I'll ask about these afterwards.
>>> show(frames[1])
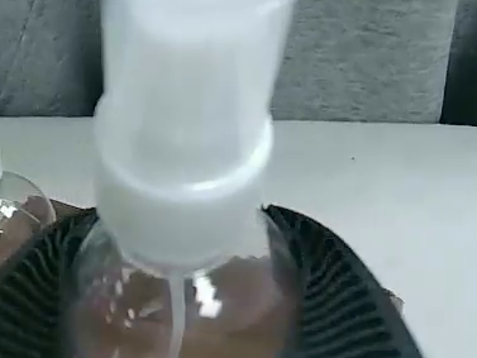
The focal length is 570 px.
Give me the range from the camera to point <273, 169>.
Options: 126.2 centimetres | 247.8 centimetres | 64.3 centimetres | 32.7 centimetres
32.7 centimetres
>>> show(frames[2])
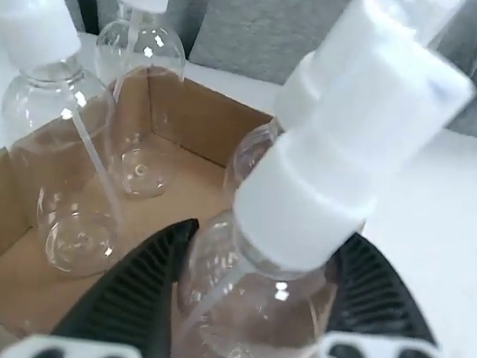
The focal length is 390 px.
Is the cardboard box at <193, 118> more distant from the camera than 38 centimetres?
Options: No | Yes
No
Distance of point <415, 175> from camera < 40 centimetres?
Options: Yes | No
Yes
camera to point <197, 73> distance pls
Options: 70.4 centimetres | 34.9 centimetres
34.9 centimetres
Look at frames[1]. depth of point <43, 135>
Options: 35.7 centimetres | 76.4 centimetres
35.7 centimetres
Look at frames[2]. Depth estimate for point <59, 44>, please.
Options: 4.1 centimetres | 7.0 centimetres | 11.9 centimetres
11.9 centimetres
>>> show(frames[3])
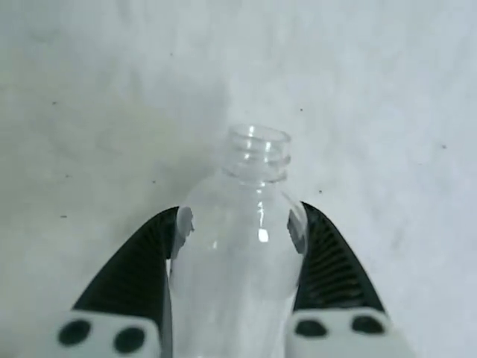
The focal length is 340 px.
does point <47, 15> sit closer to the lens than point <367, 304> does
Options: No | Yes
No
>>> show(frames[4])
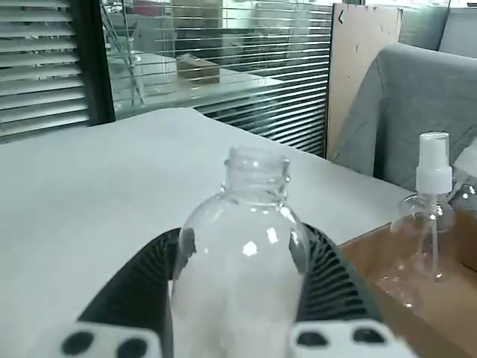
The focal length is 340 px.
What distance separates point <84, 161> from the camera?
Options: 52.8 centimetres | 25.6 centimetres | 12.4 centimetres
52.8 centimetres
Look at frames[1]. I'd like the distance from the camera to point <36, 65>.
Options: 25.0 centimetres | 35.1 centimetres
35.1 centimetres
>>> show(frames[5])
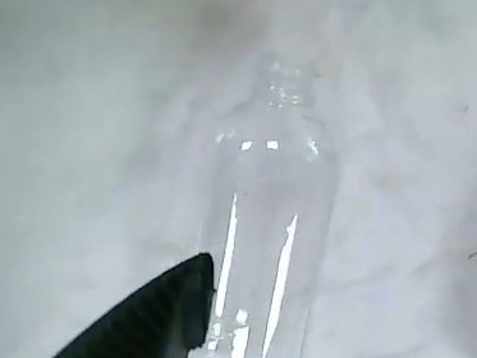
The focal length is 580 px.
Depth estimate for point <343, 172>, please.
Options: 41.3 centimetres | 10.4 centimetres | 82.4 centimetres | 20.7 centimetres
20.7 centimetres
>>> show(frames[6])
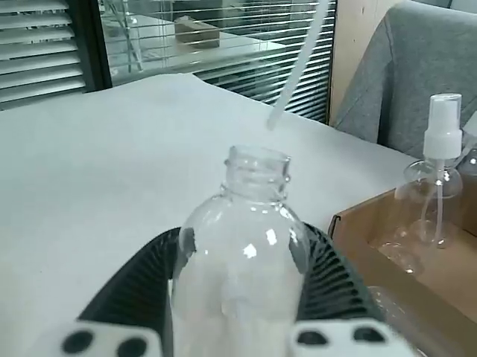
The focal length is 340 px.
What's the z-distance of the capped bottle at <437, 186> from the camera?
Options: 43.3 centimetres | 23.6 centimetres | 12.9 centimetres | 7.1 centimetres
23.6 centimetres
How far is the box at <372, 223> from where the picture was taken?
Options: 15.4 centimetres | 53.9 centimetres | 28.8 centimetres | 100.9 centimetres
28.8 centimetres
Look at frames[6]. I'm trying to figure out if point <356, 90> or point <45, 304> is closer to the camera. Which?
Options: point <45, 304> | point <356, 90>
point <45, 304>
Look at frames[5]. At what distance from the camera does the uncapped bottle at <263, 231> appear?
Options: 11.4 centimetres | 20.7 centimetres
20.7 centimetres
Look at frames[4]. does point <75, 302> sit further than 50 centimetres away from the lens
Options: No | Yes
No
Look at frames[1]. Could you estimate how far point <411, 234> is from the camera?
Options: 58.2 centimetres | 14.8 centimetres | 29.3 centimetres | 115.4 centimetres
29.3 centimetres
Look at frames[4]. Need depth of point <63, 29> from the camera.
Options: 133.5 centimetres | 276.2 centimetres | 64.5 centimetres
64.5 centimetres
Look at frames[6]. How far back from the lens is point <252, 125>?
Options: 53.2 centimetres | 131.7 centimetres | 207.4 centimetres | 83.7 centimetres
53.2 centimetres
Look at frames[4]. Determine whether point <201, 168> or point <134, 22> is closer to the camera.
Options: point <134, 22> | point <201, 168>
point <201, 168>
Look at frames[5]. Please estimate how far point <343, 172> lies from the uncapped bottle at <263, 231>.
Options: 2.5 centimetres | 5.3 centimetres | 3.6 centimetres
3.6 centimetres
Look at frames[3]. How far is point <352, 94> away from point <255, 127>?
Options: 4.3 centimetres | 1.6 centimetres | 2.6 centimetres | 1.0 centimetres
4.3 centimetres
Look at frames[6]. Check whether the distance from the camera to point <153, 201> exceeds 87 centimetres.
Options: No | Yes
No
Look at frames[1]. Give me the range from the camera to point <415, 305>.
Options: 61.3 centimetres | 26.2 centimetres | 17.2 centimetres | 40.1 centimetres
26.2 centimetres
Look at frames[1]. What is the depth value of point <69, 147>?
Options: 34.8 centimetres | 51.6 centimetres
34.8 centimetres
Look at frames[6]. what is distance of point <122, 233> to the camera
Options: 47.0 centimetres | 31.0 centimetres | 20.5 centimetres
31.0 centimetres
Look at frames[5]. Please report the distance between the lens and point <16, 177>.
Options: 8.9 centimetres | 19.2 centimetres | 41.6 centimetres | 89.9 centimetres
19.2 centimetres
